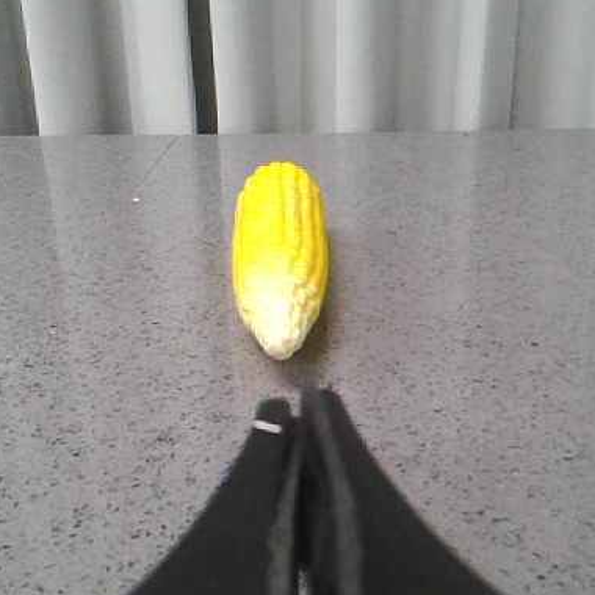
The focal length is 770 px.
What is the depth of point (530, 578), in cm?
22.1
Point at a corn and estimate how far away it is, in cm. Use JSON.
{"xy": [279, 245], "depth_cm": 35.1}
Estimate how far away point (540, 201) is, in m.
0.531
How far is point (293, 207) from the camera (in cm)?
39.2
